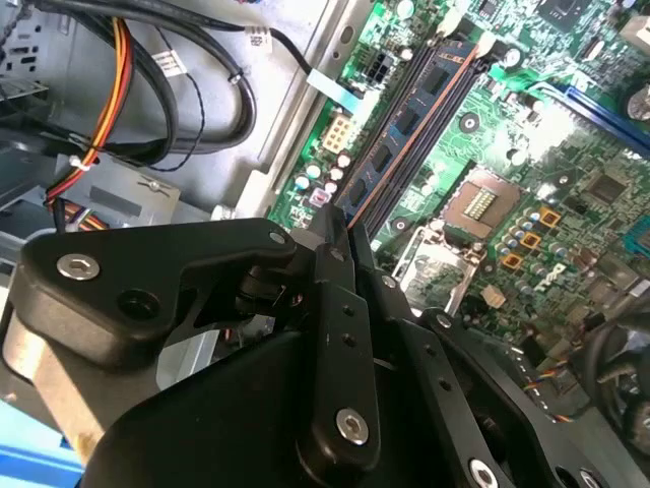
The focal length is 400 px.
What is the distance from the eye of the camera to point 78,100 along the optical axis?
0.236m

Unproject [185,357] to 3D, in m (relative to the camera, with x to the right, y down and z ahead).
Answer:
(-0.076, 0.062, 0.219)

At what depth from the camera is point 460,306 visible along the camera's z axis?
0.974 feet

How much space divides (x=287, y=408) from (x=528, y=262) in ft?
0.853

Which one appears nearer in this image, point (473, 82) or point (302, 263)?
point (302, 263)

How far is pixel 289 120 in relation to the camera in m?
0.244

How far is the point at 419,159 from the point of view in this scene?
0.237 metres

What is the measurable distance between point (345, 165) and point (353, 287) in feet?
0.446

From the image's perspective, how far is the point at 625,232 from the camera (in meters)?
0.271

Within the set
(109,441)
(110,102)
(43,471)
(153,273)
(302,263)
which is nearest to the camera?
(109,441)

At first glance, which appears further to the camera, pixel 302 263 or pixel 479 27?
pixel 479 27

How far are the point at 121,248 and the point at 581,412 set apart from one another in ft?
0.982

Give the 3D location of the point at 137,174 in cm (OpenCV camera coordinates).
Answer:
(-9.4, -3.5, 20.1)

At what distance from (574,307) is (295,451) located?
307mm

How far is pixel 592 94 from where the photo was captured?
8.89 inches

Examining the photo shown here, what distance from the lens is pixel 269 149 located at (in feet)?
0.828

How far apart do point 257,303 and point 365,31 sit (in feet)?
0.549

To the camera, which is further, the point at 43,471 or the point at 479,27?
the point at 479,27

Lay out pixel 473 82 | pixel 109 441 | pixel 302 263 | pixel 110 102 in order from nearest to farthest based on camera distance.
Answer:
pixel 109 441
pixel 302 263
pixel 110 102
pixel 473 82

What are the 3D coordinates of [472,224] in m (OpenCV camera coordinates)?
(0.097, -0.013, 0.263)

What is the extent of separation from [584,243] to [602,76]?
0.110 meters

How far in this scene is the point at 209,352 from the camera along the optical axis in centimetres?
23.0

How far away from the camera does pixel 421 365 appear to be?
0.274 feet
